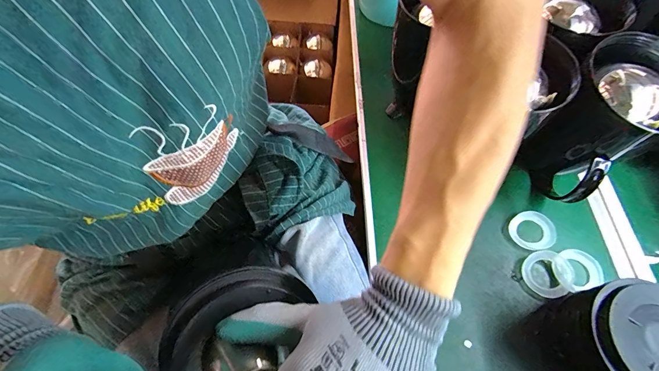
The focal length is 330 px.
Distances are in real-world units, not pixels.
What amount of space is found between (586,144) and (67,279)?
658mm

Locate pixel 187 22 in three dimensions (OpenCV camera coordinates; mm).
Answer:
(-72, -83, 167)

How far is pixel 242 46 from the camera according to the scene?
204 mm

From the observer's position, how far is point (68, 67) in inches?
6.01

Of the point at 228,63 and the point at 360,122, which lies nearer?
the point at 228,63

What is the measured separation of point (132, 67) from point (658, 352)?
19.40 inches

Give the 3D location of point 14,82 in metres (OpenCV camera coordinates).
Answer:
(-0.139, -0.045, 0.145)

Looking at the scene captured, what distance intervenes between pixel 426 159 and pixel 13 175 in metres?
0.239

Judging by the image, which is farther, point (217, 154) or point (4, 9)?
point (217, 154)

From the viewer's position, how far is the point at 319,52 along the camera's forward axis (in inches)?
40.17

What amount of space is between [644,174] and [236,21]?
66.0cm

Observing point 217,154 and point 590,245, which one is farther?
point 590,245

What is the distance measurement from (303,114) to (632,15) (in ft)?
1.392

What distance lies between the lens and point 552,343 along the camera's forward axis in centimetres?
40.9

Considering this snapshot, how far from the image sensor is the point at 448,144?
20.9 cm

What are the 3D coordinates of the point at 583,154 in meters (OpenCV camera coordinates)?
(0.337, -0.040, 0.435)

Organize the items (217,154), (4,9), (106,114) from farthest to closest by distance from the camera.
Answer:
(217,154)
(106,114)
(4,9)

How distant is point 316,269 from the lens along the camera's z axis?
0.358 metres

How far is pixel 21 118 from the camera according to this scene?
0.156 metres

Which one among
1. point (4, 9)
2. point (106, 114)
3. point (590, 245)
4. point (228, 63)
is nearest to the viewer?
point (4, 9)

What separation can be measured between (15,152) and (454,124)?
24.3cm

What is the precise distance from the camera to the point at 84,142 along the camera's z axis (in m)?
0.180

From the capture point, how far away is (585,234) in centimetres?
46.7
